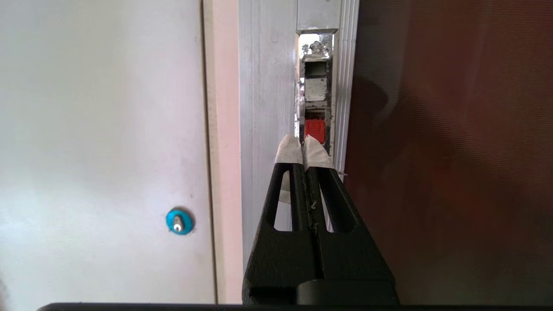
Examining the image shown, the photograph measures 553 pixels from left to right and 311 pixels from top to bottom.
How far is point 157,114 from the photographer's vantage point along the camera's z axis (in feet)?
0.92

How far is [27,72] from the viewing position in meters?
0.29

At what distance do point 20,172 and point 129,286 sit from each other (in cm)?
18.5

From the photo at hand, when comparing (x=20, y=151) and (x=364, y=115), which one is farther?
(x=20, y=151)

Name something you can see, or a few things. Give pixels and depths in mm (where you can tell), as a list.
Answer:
- red latch (315, 130): 150 mm
- shut door (449, 151)

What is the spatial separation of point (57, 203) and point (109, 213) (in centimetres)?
6.7

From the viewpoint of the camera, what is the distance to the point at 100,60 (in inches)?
10.78

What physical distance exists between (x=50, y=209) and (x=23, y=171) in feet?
0.17

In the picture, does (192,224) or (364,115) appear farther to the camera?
(192,224)

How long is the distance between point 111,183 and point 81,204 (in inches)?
2.03

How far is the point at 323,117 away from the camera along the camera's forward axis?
15.3 cm

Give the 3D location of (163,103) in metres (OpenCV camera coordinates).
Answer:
(-0.113, -0.053, 0.275)

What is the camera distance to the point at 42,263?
0.35 m

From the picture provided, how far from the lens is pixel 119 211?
0.32 meters

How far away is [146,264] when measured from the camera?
334mm

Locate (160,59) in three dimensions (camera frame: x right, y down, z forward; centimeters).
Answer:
(-11.2, -9.3, 26.4)

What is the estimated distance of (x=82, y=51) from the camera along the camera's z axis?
274 millimetres
